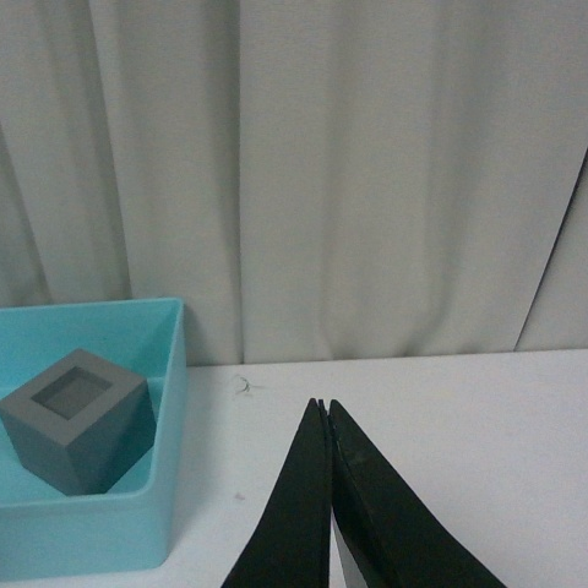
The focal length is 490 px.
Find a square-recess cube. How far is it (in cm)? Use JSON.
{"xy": [81, 423], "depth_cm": 38.7}
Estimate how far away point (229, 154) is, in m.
0.432
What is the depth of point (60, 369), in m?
0.442
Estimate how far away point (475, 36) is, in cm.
38.0
